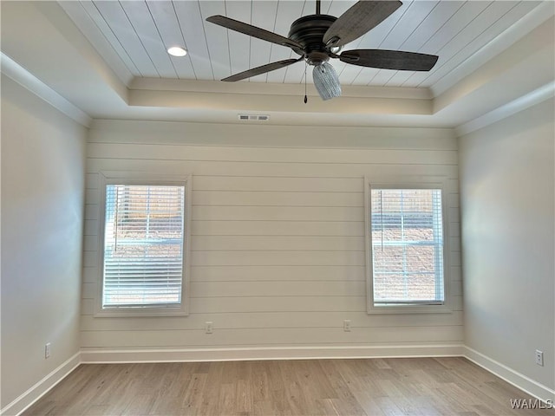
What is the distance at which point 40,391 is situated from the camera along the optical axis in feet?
9.86

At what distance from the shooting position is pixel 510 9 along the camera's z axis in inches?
89.4

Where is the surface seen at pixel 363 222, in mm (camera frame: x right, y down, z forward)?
(1051, 174, 4113)

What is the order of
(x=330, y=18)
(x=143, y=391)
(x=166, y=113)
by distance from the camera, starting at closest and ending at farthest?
(x=330, y=18), (x=143, y=391), (x=166, y=113)

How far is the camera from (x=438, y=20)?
7.98 feet

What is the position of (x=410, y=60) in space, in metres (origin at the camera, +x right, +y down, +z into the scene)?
(0.75, -0.83, 1.91)

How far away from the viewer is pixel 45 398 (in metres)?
2.98

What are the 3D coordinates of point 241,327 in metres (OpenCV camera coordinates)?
(-0.42, 1.39, 3.92)

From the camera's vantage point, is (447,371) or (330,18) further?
(447,371)

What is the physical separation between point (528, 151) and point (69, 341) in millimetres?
4967

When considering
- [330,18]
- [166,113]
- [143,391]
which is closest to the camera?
[330,18]

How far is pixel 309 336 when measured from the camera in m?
3.98

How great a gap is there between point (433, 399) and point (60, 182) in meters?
4.07

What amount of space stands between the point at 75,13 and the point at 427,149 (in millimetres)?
3848

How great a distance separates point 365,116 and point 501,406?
303cm

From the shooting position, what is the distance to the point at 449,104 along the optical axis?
11.5ft

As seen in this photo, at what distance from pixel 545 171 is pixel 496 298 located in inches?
55.4

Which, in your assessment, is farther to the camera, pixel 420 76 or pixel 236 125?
pixel 236 125

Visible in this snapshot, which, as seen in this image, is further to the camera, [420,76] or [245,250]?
[245,250]

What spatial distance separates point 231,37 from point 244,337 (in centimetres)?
311

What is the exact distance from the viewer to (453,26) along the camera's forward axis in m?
2.51

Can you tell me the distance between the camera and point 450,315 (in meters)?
4.12

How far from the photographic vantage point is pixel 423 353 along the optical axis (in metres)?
4.04
